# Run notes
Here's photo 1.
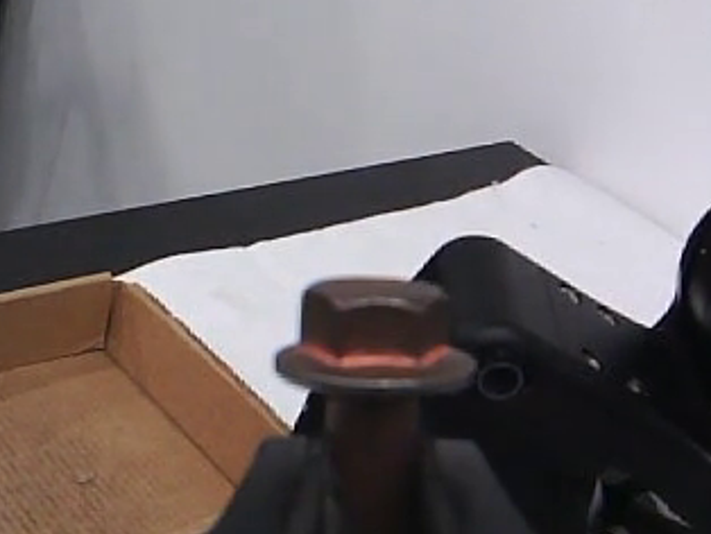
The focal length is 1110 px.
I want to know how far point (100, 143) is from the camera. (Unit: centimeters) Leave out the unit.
138.4
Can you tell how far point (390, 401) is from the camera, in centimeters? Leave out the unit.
10.2
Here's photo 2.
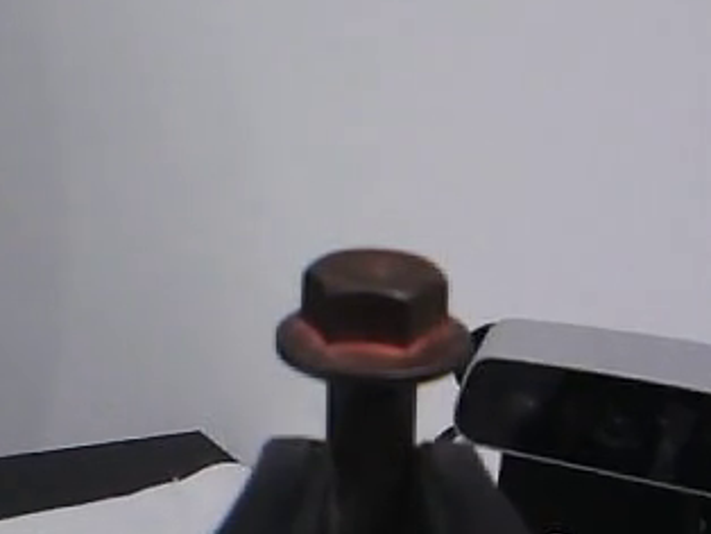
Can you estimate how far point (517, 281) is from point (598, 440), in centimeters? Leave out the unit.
59.1
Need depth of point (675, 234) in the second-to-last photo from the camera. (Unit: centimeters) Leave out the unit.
89.9
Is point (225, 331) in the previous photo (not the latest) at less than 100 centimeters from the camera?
yes
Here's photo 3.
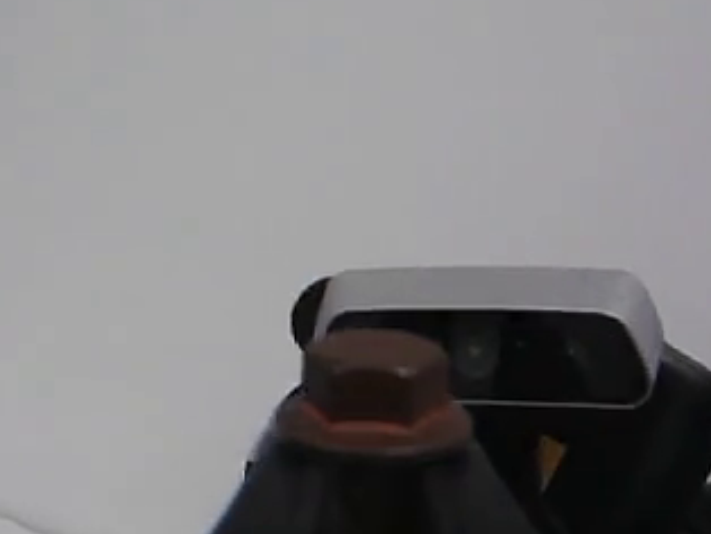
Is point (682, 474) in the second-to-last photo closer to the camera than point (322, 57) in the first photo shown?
yes
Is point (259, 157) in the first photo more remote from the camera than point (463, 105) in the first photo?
yes
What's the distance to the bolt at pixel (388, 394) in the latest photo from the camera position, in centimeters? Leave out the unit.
11.0
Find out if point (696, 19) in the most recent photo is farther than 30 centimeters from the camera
yes
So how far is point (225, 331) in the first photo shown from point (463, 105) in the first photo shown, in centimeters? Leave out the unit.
47.6
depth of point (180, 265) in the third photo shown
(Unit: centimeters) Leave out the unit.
73.5
